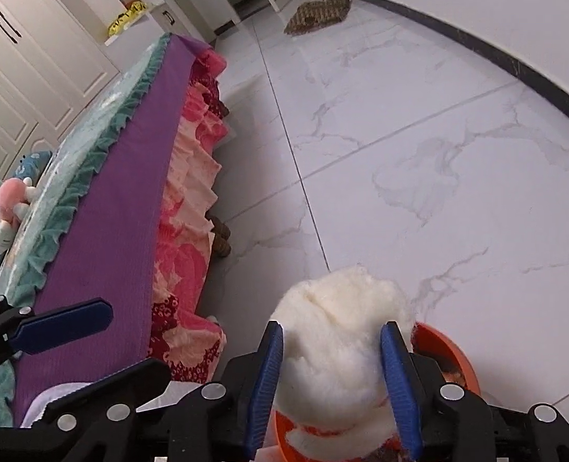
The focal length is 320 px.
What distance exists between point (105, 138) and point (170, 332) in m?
0.389

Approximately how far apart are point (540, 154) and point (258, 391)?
32.82 inches

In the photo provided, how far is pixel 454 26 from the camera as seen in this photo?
0.934 m

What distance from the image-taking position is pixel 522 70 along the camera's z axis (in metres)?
0.691

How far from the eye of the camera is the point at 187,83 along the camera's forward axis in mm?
1031

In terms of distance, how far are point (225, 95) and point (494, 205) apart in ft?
5.012

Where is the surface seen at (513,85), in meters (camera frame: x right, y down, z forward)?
(0.686, -0.472, 0.736)

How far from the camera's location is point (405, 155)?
79.3 cm

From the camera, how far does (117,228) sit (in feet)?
1.563

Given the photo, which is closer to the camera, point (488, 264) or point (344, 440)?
point (344, 440)

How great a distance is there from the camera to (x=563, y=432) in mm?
42

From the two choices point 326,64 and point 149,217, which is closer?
point 149,217

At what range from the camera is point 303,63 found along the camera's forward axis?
1449 mm

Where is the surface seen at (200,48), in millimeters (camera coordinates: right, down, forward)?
(-398, -814, 1240)

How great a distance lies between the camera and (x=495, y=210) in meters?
0.584

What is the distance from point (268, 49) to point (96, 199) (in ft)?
5.953

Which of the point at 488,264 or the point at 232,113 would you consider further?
the point at 232,113
